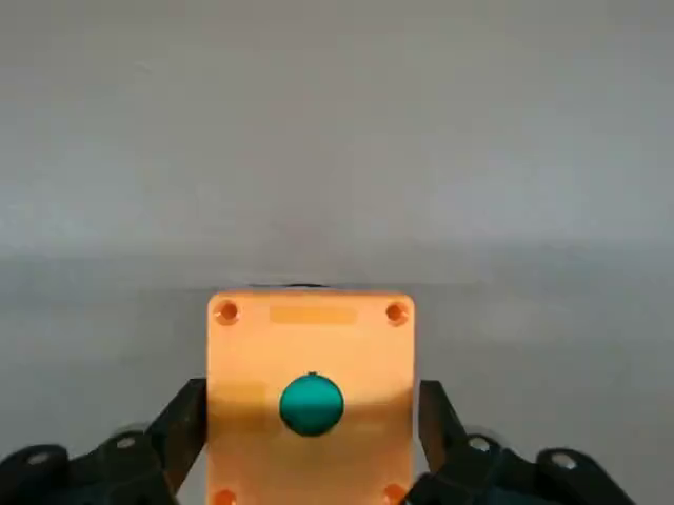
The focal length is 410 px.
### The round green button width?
2.1 centimeters.

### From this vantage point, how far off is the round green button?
13.8 centimeters.

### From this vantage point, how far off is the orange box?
13.9 centimeters.

